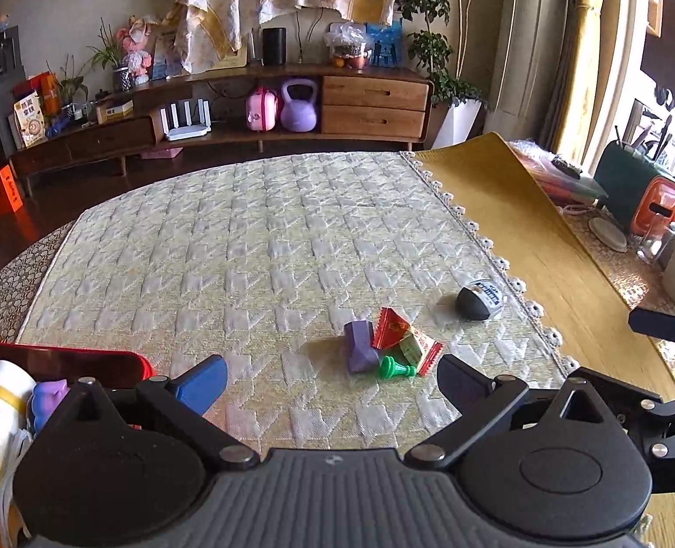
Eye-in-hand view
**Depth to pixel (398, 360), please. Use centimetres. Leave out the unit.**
23.1

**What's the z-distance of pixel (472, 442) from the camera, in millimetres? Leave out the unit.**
60

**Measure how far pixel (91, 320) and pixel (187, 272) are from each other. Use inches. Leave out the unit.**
4.3

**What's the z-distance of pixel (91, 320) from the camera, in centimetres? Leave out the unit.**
23.9

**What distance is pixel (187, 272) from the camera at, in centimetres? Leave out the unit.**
29.1

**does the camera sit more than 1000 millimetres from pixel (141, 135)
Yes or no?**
Yes

